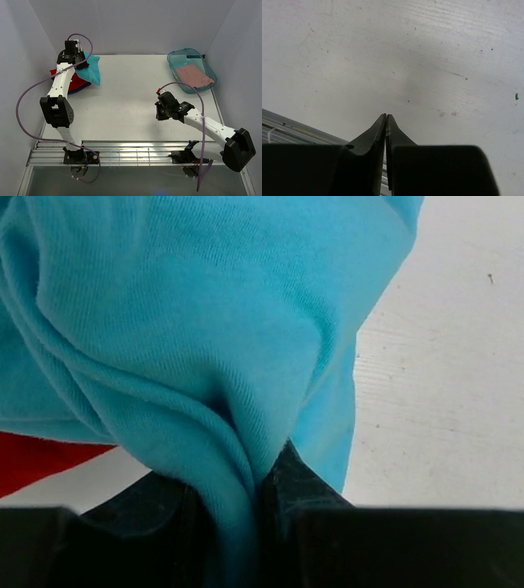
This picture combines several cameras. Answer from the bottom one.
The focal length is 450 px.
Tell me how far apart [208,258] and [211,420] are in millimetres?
36

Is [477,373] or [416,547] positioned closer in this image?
[416,547]

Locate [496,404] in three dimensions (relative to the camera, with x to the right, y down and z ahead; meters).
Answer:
(0.212, 0.011, 0.406)

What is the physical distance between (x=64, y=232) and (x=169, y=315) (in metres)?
0.026

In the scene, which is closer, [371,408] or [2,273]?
[2,273]

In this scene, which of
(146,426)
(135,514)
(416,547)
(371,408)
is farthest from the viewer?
(371,408)

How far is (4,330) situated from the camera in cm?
10.9

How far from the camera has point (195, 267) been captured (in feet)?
0.324

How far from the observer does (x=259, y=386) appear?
0.337 feet

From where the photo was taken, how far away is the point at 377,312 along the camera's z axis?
0.368 metres

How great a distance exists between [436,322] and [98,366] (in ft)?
1.129

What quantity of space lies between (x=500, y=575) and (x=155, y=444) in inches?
3.02

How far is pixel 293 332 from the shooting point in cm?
11.2

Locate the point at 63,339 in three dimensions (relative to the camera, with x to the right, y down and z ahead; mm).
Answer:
(-42, -11, 94)

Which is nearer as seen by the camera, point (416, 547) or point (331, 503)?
point (416, 547)

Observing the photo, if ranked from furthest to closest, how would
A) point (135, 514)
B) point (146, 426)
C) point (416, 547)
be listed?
1. point (146, 426)
2. point (135, 514)
3. point (416, 547)

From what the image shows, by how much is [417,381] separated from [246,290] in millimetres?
313

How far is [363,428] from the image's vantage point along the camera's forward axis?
37.9 cm

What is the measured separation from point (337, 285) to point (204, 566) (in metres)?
0.077

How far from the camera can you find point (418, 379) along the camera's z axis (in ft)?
1.264

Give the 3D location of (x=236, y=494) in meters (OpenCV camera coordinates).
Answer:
(-0.006, 0.022, 0.098)

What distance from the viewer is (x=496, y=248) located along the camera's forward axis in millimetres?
385

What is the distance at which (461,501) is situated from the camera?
0.410 metres
